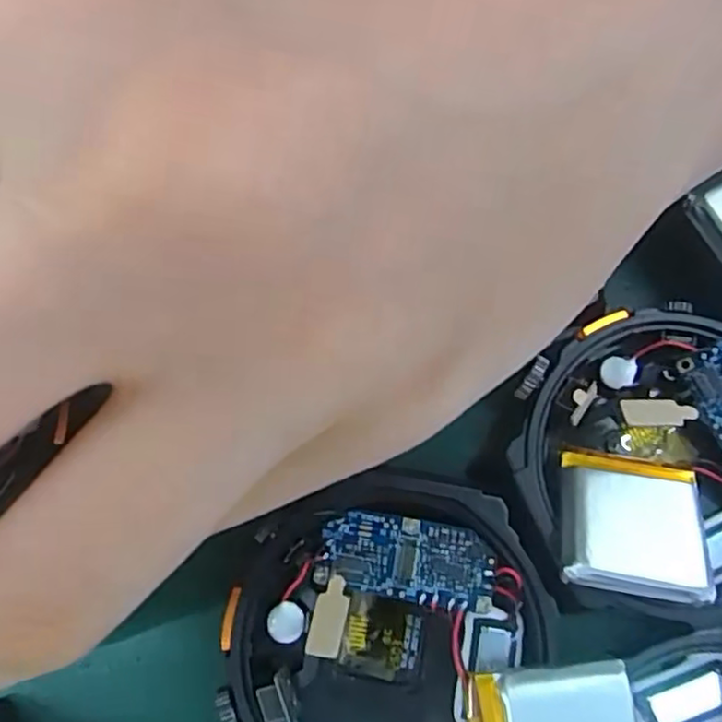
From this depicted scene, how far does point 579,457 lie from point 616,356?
0.74 inches

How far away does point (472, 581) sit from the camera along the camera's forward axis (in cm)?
10.5

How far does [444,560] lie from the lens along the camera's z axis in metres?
0.106

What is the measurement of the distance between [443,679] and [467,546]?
2.1cm

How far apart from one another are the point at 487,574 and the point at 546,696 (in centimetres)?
1.9

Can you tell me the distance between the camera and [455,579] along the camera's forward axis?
0.346 feet

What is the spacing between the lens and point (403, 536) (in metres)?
0.107

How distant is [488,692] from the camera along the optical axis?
0.315ft

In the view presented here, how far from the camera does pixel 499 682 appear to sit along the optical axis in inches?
3.77

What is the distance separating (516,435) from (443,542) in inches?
0.80

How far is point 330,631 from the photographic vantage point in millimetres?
93

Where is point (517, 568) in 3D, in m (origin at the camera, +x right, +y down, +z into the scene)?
(0.024, 0.032, 0.103)

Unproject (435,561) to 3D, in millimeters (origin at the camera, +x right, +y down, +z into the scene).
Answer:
(12, 31, 106)

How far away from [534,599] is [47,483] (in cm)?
7.2

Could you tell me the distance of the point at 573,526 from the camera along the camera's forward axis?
0.102 metres

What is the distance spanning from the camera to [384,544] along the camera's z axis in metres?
0.107

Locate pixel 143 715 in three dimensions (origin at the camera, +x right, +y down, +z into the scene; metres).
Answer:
(-0.036, 0.059, 0.113)

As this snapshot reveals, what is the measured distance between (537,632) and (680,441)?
0.041 m
